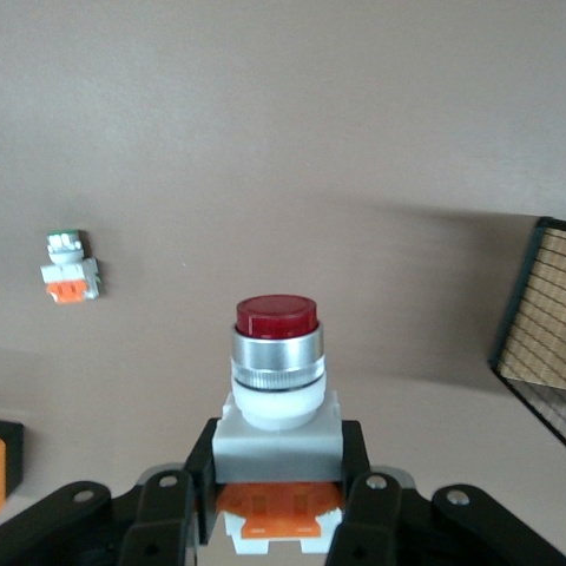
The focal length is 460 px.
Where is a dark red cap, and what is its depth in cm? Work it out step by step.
Pixel: (272, 317)
Edge pixels: (237, 317), (316, 317)
Span in the image = 316 - 237 = 79 px
Real span ~ 2.3 cm
Depth = focal length * real span / span in the image = 460 * 2.3 / 79 = 13.4 cm
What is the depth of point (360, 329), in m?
0.45
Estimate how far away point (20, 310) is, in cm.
43.8
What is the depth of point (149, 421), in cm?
47.1
